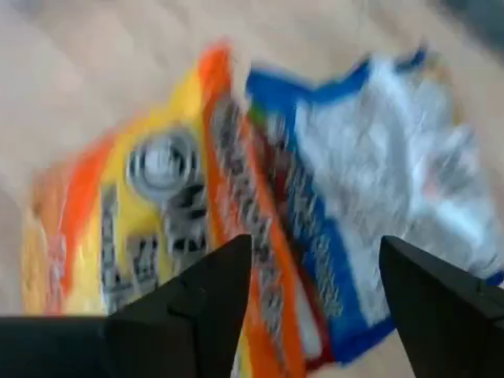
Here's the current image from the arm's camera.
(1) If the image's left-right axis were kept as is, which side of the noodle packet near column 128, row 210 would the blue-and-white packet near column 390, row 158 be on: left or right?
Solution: right
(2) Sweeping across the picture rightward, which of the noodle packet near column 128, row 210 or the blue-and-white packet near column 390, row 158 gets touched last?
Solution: the blue-and-white packet
